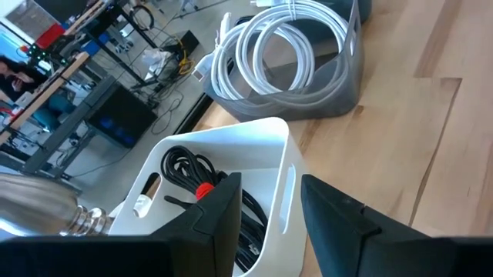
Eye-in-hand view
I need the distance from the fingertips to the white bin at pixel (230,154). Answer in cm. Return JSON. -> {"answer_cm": 19.7}
